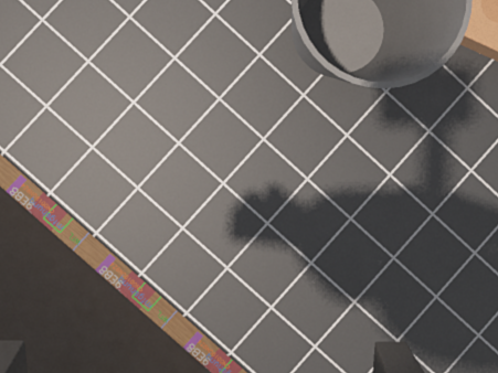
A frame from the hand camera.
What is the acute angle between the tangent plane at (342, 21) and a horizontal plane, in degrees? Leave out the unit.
0
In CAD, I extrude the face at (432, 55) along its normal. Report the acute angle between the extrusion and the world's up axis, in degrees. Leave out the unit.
82
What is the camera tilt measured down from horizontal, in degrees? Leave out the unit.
84
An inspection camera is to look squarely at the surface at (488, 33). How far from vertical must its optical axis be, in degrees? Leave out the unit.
0
